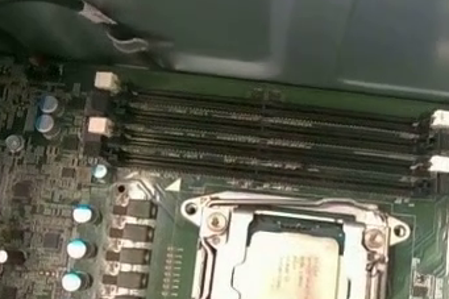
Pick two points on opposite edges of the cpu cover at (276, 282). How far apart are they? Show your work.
Physical size ≈ 8.3 cm
Edge pixels: (194, 276), (385, 292)
Apparent size = √((385 - 194)² + (292 - 276)²) = 192 px
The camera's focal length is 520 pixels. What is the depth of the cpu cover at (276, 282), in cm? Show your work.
Depth = focal length × physical size / apparent size = 520 × 8.3 / 192 = 22.5 cm
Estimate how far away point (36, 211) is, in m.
0.23
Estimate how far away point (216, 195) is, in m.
0.23
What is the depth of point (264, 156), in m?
0.24
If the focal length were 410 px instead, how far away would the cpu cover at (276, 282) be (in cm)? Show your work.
Depth = focal length × physical size / apparent size = 410 × 8.3 / 192 = 17.7 cm
